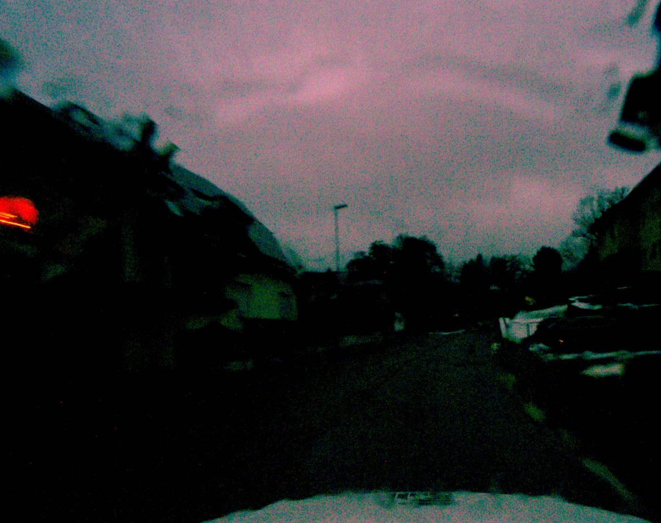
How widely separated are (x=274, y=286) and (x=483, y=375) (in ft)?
47.6

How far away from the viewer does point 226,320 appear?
17079mm

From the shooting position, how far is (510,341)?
76.5ft

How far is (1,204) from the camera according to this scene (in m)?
11.6

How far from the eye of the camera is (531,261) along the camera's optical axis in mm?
49570

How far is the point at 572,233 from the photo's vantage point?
871 cm

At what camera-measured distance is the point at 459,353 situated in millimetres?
18473

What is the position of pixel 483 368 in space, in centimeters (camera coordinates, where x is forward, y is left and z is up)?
(1327, -478, -329)

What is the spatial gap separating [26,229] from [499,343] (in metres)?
20.4

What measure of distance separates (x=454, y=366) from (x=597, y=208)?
724cm

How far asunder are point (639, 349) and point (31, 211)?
728 inches

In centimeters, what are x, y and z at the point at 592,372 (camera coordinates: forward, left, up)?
(1011, -656, -271)

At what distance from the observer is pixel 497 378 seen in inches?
411

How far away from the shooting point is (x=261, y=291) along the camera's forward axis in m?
22.7

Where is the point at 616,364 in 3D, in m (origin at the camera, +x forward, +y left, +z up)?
(10.18, -7.28, -2.55)

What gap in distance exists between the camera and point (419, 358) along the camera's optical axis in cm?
1694
